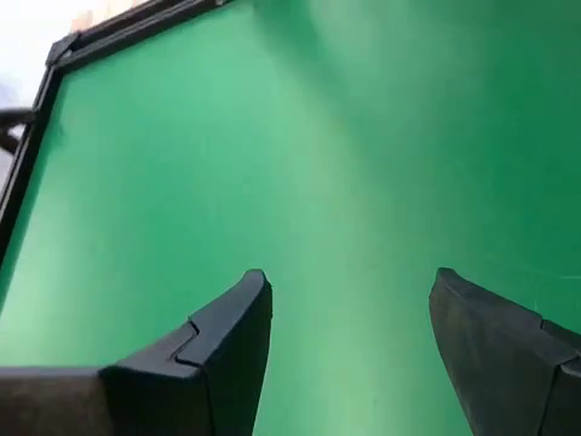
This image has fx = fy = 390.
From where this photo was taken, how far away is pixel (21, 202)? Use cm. Approximately 56.8cm.
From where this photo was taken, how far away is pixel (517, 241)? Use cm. Approximately 29.5cm.
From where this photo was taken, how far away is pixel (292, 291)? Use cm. Approximately 34.7cm.
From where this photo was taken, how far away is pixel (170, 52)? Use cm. Approximately 63.4cm.
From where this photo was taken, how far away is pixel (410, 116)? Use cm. Approximately 39.4cm.
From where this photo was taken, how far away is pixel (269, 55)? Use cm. Approximately 53.4cm.
